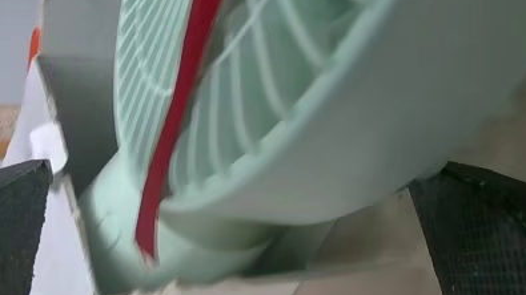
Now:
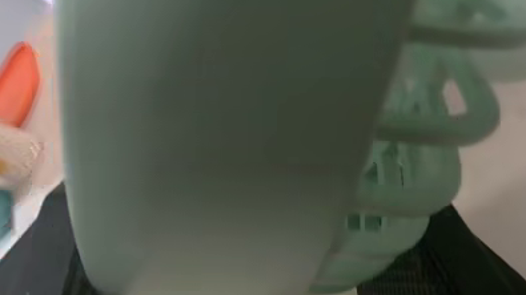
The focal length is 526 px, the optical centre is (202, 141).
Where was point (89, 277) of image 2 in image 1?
on the gripper
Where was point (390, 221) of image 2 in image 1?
moved
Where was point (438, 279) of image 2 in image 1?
on the gripper
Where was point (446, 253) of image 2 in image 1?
on the gripper
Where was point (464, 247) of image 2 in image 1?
on the gripper
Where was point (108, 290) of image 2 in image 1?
on the gripper
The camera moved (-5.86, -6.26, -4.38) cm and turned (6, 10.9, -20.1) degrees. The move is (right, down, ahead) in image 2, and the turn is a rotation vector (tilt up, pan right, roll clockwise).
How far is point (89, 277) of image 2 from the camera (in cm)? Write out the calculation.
Match in image 1: it moves with the camera, so can't triangulate
Depth by eye: about 6.6 cm
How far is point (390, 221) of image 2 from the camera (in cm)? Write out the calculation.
Match in image 1: it moved, so can't triangulate
Depth by eye: about 6.5 cm
